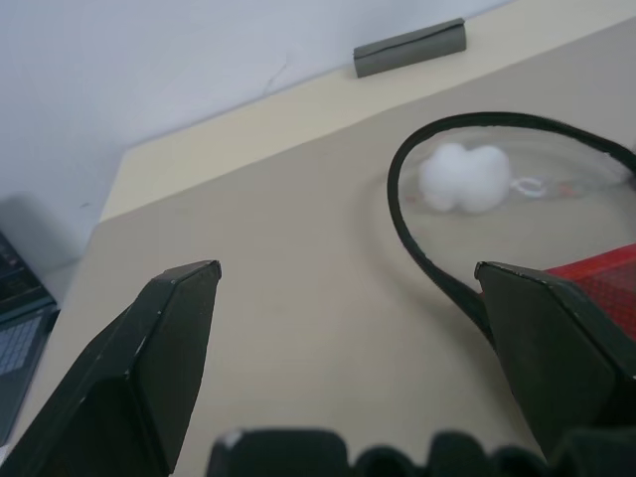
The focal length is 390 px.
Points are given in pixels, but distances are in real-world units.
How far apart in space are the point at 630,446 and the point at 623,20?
52.4 centimetres

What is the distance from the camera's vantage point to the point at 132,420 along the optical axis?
2.40 inches

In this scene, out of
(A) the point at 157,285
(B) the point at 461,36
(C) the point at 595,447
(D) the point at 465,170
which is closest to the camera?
(C) the point at 595,447

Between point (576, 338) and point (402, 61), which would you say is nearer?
point (576, 338)

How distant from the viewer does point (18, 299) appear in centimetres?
54.9

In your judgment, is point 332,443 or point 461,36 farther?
point 461,36

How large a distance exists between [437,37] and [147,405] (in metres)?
0.54

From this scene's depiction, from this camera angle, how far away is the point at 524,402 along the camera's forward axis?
81 millimetres

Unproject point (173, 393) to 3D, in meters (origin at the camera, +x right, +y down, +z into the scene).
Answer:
(-0.026, 0.028, 0.071)

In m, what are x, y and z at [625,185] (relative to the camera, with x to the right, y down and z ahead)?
(0.191, -0.034, 0.238)

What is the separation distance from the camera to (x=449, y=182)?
0.25m

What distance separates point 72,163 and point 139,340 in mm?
673

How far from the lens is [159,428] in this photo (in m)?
0.07

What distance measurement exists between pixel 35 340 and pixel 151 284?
53.2 cm

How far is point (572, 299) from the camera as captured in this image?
7.1 centimetres

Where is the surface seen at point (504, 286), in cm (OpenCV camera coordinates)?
(4.4, 1.1, 9.1)

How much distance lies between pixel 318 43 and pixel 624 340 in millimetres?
591

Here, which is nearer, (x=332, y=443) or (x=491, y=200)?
(x=332, y=443)

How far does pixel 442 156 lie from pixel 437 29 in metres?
0.31

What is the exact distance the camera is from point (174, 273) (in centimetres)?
8.4

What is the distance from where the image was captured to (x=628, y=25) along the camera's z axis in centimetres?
39.5

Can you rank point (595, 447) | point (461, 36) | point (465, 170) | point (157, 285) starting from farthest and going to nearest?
point (461, 36), point (465, 170), point (157, 285), point (595, 447)

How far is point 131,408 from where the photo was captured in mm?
60
